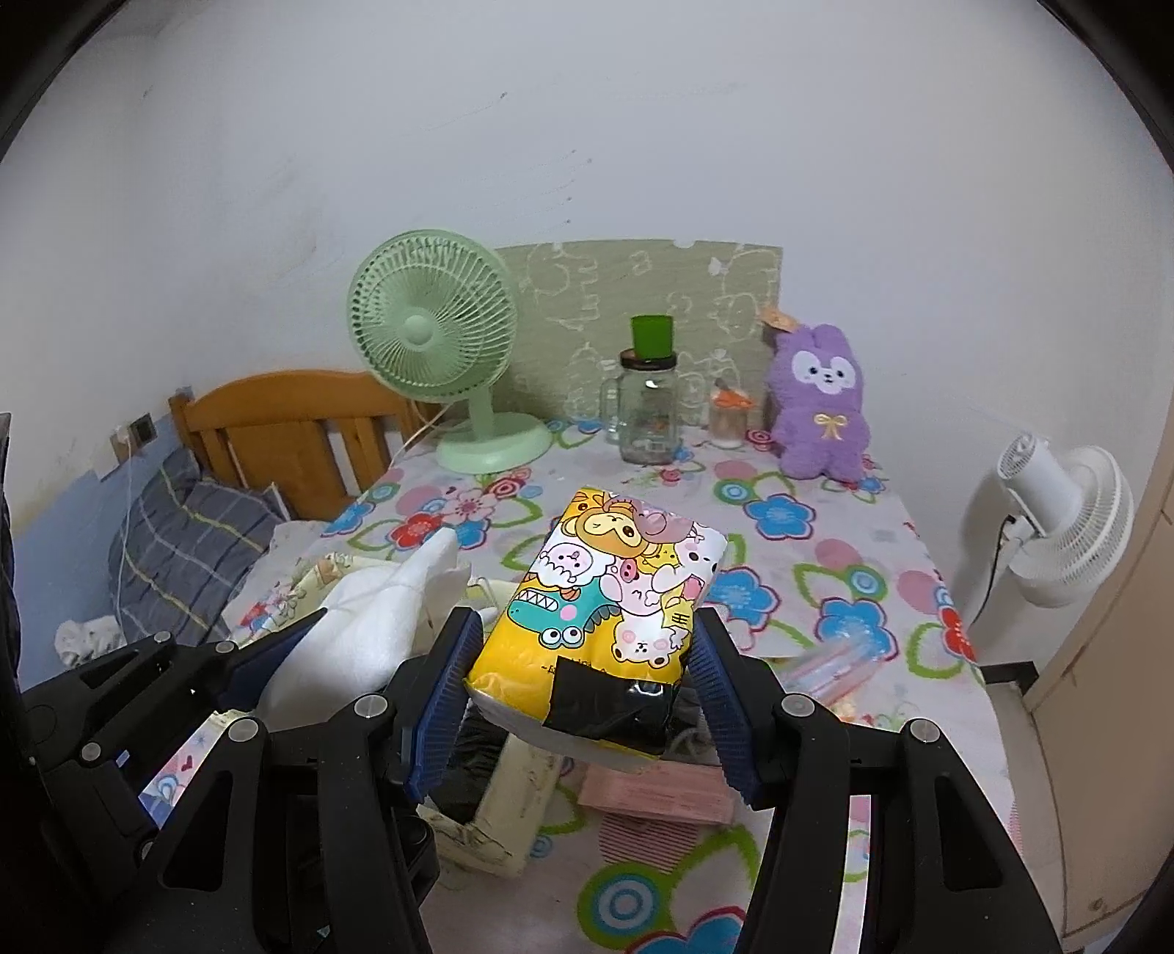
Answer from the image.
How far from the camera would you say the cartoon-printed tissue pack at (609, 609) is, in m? 0.113
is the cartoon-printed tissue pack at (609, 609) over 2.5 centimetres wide yes
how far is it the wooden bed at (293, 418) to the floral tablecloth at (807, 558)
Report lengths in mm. 965
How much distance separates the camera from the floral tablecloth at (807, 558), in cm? 40.5
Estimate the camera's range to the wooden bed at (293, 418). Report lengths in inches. 32.1
